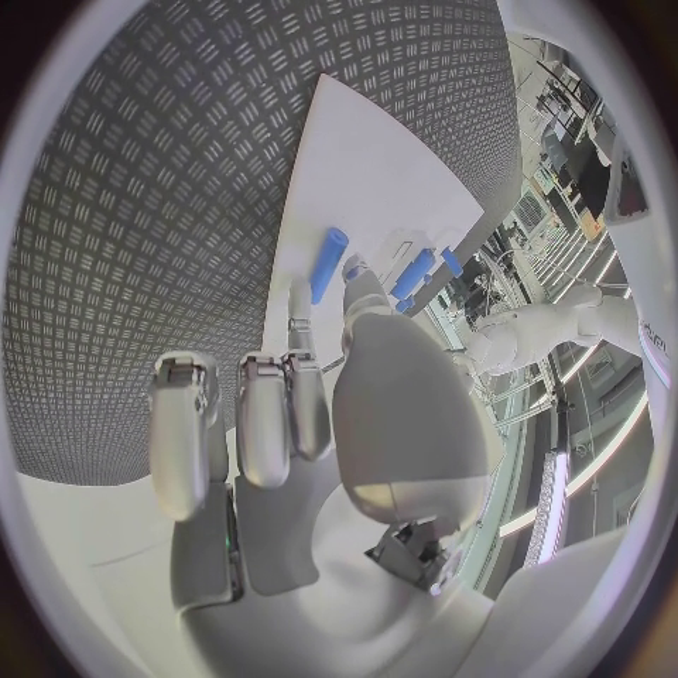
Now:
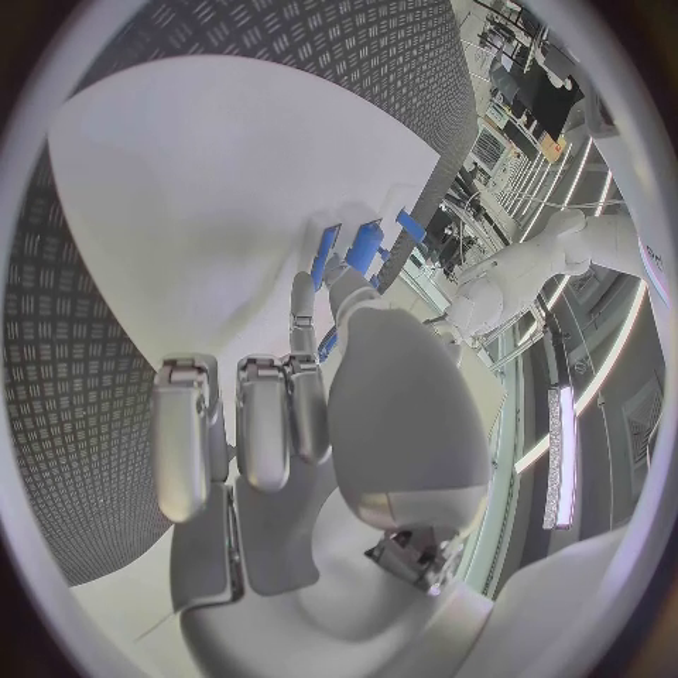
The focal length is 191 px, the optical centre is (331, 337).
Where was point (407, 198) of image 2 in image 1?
[452, 239]
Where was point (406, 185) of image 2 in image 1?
[454, 228]
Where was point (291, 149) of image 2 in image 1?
[403, 184]
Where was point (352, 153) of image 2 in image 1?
[430, 197]
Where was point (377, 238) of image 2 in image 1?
[430, 263]
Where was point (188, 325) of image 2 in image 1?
[307, 265]
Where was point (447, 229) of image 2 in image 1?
[477, 279]
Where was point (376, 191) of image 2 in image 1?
[434, 227]
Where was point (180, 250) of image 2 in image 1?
[333, 212]
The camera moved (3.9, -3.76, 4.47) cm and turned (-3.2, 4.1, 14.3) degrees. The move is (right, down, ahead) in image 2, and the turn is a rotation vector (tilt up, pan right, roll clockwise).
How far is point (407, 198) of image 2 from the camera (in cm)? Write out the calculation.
Match in image 1: (452, 239)
Lens distortion: too large to triangulate
Depth ≈ 22.9 cm
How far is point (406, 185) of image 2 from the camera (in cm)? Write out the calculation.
Match in image 1: (454, 228)
Lens distortion: too large to triangulate
Depth ≈ 19.8 cm
